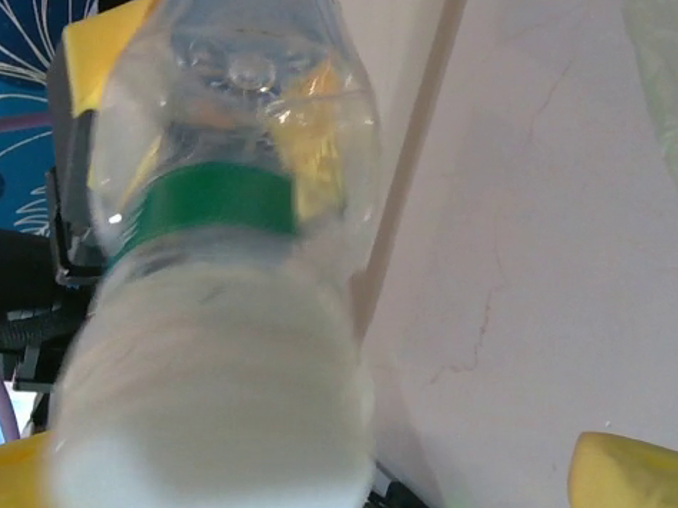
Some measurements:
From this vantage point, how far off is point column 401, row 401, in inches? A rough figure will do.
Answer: 27 in
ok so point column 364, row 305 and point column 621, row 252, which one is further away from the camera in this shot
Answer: point column 364, row 305
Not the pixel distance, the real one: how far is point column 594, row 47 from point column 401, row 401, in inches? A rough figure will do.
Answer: 17 in
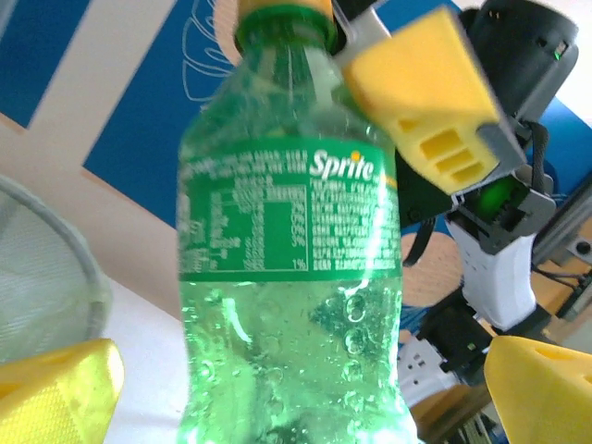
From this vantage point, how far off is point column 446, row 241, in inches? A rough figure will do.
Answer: 28 in
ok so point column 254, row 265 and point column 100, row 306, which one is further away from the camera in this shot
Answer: point column 100, row 306
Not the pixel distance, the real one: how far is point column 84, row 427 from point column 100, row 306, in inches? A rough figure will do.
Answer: 7 in
